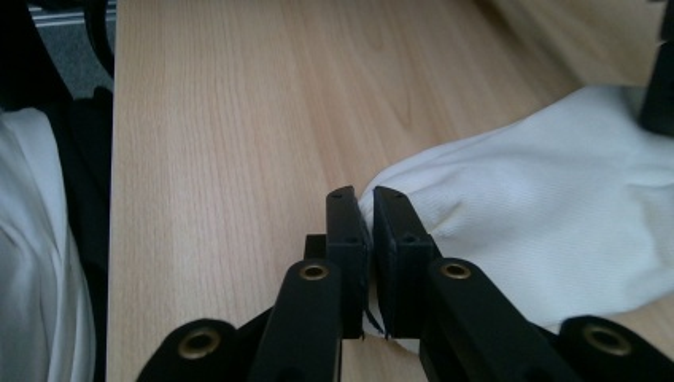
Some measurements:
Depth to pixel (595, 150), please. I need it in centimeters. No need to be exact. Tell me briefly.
Seen from the camera, pixel (595, 150) lies at a depth of 15cm.

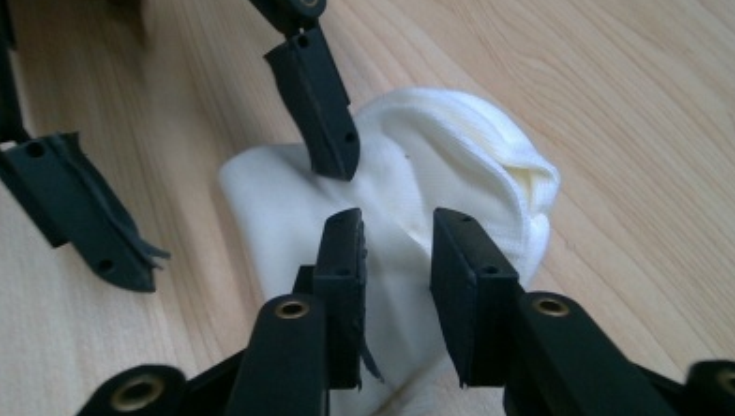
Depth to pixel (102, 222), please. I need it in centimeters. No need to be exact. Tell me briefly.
Seen from the camera, pixel (102, 222) lies at a depth of 9cm.

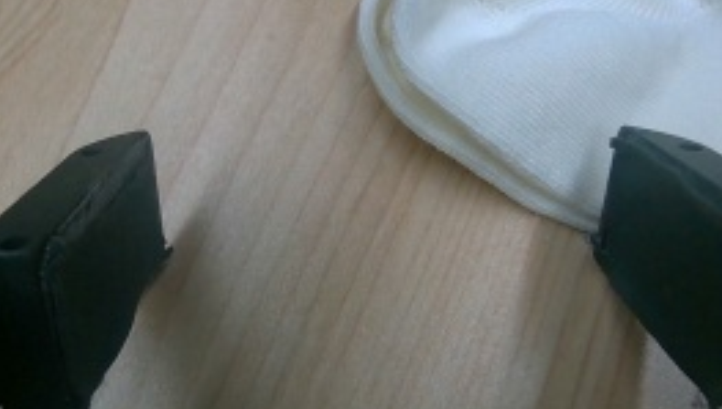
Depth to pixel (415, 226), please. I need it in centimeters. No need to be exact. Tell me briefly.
Seen from the camera, pixel (415, 226) lies at a depth of 10cm.

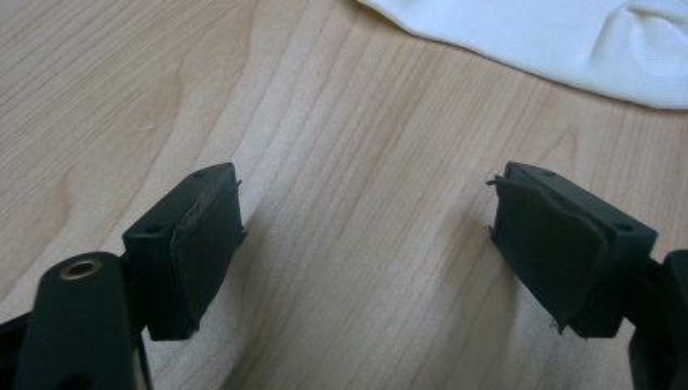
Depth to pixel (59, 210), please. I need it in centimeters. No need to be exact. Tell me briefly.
Seen from the camera, pixel (59, 210) lies at a depth of 10cm.

